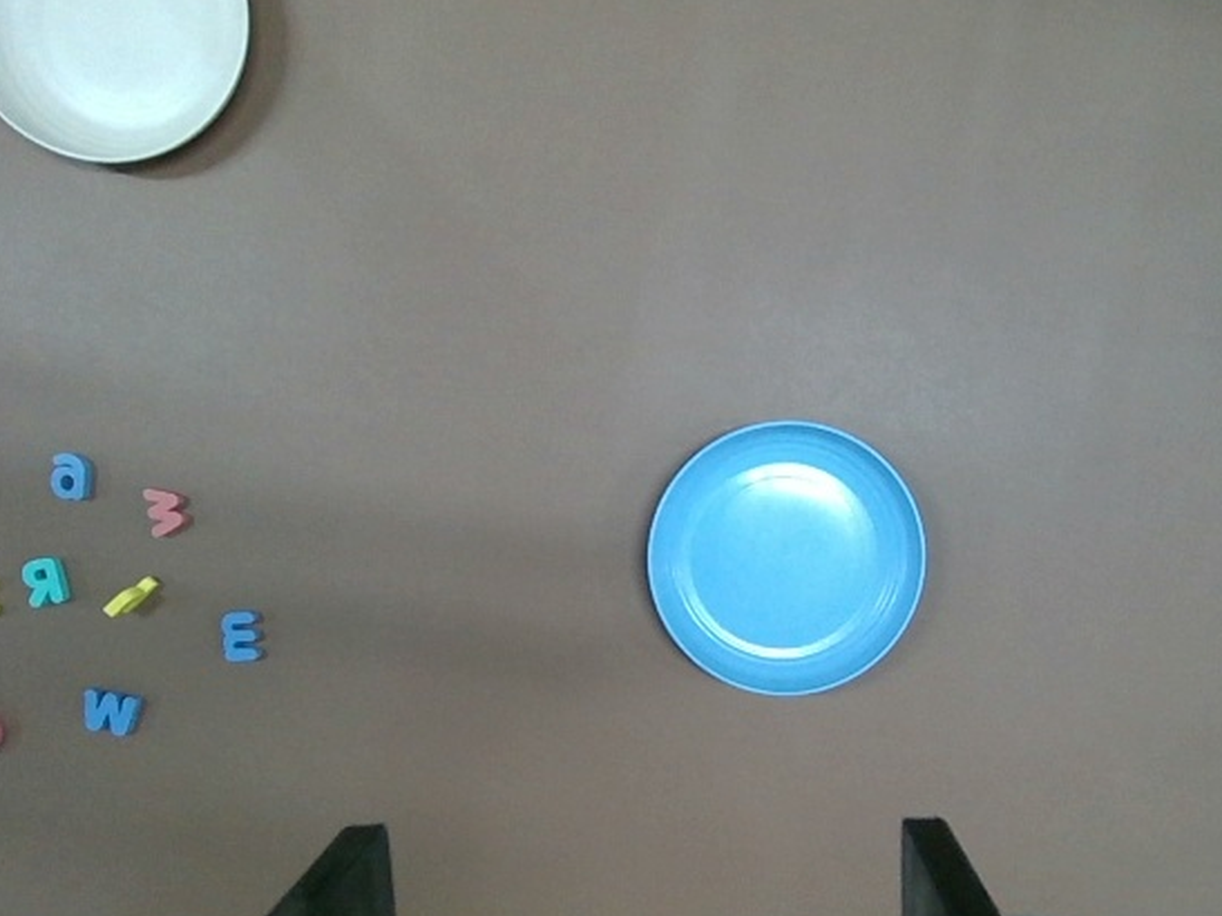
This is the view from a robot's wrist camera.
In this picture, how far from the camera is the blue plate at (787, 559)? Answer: 63.1 cm
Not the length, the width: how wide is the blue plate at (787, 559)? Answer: 19.8 cm
